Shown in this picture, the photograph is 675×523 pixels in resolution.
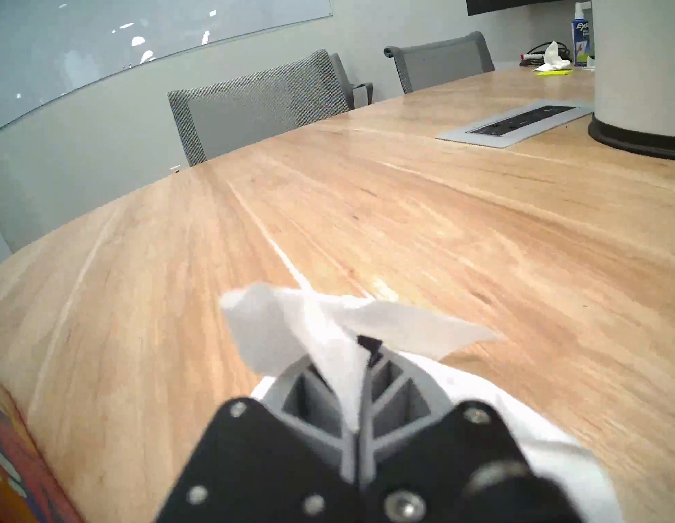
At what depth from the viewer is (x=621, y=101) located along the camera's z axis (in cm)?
26.5

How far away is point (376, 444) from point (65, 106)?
267.2 centimetres

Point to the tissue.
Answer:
(349, 320)

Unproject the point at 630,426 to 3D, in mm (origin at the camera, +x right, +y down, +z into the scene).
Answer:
(101, 58, 94)

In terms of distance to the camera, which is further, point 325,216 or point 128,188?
point 128,188

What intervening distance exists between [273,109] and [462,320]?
0.865 metres

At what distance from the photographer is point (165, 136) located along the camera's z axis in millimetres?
2165

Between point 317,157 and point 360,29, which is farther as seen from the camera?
point 360,29

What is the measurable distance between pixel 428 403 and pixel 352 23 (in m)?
2.620

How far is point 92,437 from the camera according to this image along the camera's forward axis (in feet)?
0.506

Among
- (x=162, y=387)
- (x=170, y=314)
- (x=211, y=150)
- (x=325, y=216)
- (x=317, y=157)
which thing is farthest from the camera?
(x=211, y=150)

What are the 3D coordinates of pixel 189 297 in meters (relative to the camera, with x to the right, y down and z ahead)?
(-0.111, 0.027, 0.247)

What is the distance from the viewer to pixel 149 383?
179mm

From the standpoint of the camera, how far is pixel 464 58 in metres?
1.095

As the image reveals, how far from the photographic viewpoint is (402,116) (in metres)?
0.630

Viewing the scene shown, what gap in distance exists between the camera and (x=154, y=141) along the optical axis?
7.049 ft

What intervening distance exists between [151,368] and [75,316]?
14.7cm

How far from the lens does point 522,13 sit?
3.613 feet
